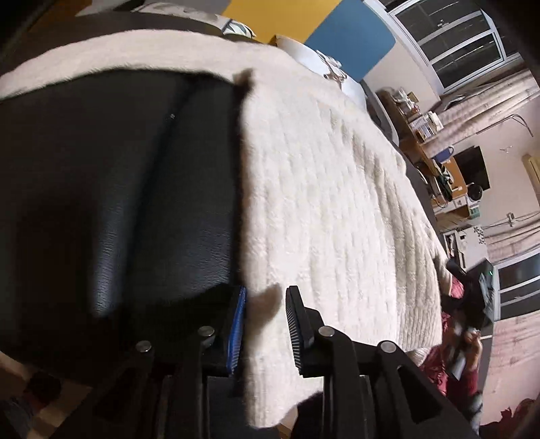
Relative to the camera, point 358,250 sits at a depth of 0.180 meters.
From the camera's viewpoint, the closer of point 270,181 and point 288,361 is point 288,361.
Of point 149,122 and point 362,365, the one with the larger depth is point 149,122.
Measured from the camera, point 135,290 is 0.088 meters away.
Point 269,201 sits 0.141 meters from the camera.
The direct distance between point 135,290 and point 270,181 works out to 0.115 meters.
